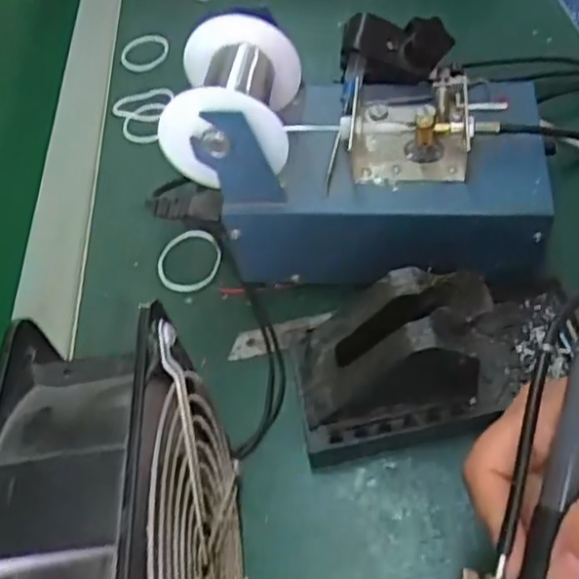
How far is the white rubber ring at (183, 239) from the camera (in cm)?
43.8
